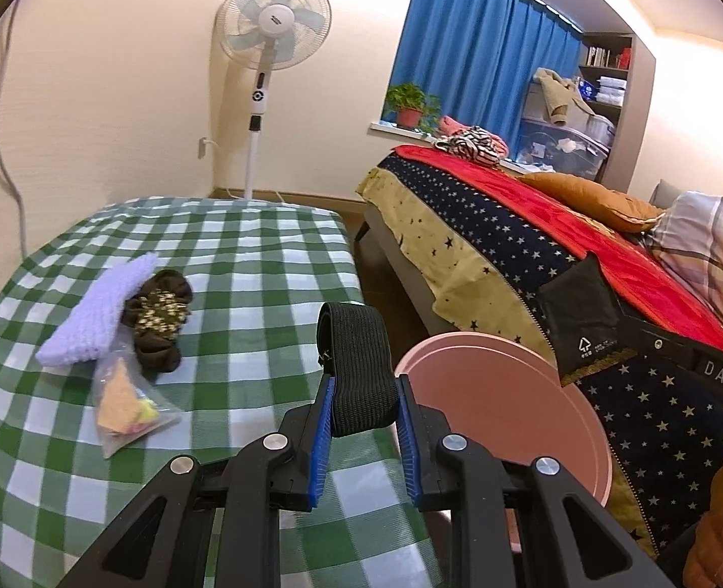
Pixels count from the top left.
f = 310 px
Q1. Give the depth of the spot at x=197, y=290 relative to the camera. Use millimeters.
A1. approximately 289 millimeters

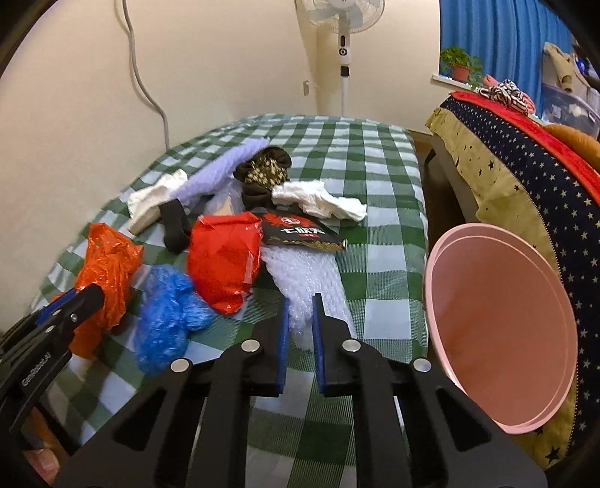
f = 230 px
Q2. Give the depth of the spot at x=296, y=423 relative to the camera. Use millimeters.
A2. approximately 105 millimeters

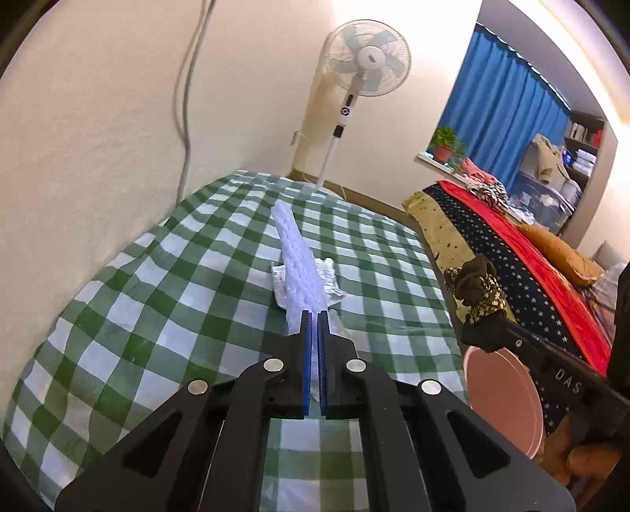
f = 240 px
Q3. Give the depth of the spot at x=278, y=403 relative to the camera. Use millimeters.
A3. approximately 65 millimeters

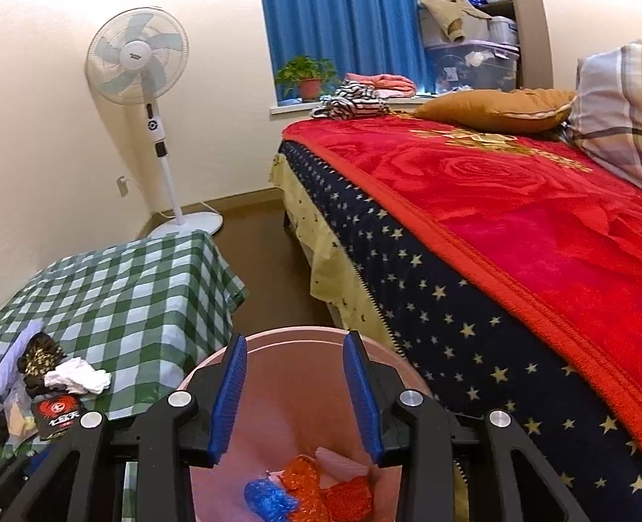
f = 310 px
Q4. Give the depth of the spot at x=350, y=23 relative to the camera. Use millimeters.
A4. approximately 1759 millimeters

